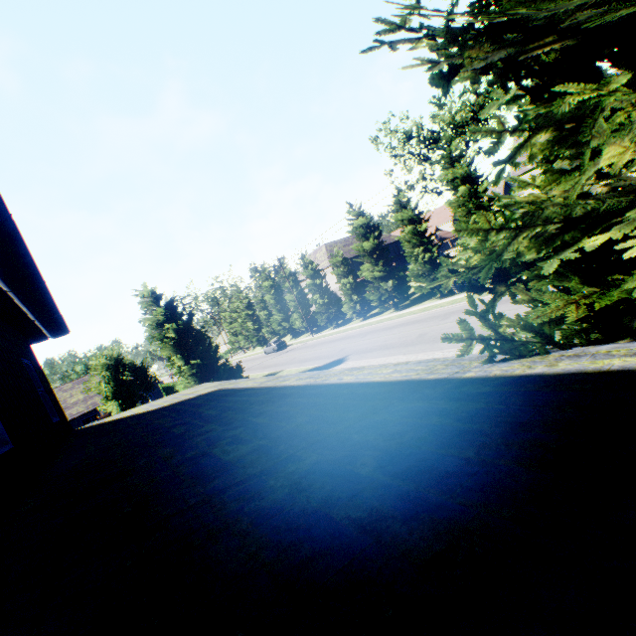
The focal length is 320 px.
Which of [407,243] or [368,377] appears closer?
[368,377]

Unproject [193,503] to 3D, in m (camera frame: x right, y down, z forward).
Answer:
(-0.79, 1.17, 2.00)

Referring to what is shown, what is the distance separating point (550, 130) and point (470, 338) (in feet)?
7.62

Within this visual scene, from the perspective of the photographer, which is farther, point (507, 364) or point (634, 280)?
point (507, 364)

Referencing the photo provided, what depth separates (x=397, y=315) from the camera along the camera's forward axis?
29.8 m

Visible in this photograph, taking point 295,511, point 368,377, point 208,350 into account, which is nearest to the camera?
point 295,511

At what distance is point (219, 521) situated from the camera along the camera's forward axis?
66.9 inches

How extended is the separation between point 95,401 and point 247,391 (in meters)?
41.5

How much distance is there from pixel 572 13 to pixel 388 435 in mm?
3853

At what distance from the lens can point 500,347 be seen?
3570 mm

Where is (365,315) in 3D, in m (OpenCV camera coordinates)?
(5.63, -0.30, 37.94)

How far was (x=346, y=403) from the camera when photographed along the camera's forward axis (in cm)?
359

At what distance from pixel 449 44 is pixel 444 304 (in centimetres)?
2382

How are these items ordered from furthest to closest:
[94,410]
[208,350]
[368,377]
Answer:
[94,410], [208,350], [368,377]

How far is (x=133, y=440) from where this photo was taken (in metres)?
4.87

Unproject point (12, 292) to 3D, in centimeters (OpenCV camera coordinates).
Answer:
(-538, -45, 559)

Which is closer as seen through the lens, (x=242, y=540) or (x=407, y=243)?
(x=242, y=540)

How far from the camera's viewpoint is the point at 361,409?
3168mm

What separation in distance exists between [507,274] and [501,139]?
1.72 metres

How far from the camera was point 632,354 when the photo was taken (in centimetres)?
266

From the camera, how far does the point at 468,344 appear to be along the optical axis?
3.63 metres

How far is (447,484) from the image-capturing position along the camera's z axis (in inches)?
58.1

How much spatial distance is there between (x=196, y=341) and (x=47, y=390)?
561 inches
